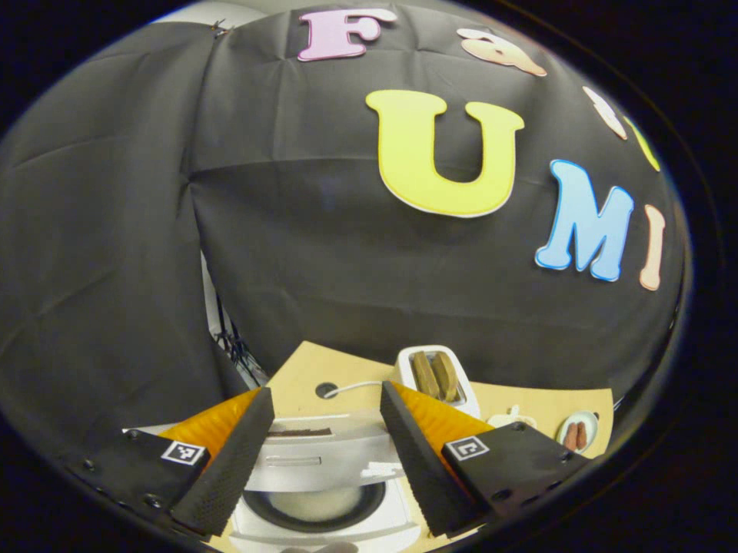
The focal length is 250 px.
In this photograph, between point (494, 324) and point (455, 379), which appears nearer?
point (455, 379)

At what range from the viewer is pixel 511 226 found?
0.481 meters

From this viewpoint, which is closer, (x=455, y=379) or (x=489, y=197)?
(x=455, y=379)

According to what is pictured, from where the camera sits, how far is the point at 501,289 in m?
0.546

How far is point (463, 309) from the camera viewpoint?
1.923ft

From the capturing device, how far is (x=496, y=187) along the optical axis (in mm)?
455

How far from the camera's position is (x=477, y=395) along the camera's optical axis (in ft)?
1.812

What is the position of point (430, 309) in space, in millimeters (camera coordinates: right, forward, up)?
(156, 602, -94)

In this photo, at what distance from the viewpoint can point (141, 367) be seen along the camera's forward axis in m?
0.422

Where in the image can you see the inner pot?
(314, 503)

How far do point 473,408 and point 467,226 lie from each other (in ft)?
1.356

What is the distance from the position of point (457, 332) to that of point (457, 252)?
246mm

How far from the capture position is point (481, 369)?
662mm

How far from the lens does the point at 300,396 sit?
0.523 m

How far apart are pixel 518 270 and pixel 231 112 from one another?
0.849 metres

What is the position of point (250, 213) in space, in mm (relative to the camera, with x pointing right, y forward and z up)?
(-295, 554, 185)

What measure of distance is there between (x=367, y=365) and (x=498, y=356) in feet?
1.305

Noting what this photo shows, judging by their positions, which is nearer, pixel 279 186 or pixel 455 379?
pixel 455 379
